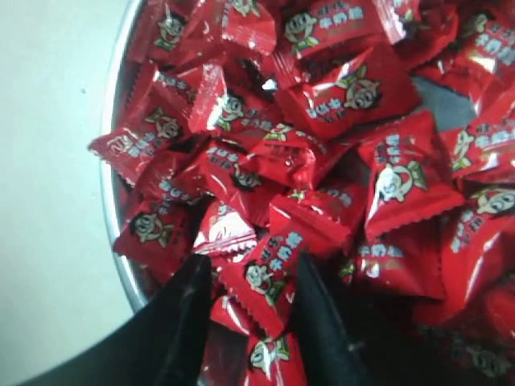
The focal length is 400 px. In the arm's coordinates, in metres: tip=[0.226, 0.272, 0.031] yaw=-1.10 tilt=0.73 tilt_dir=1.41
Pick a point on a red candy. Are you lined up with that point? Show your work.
Red candy: pixel (412, 190)
Spot straight below the gripper: (279, 272)
Offset right in the image ≈ 0.041 m
Offset up in the image ≈ 0.027 m
Image right, in the arm's axes = (cos(yaw), sin(yaw)) = (cos(-1.10), sin(-1.10)) = (0.454, -0.891)
Image up, in the arm's axes = (-sin(yaw), cos(yaw)) = (0.891, 0.454)
Move = offset right × image right + offset up × image up = 0.041 × (0.454, -0.891) + 0.027 × (0.891, 0.454) = (0.043, -0.024) m
Goal = tip + move = (0.226, 0.272) + (0.043, -0.024) = (0.269, 0.248) m
Distance to move = √(0.043² + (-0.024)²) = 0.049 m
Lined up (within 0.02 m)? 0.049 ≥ 0.02, so no
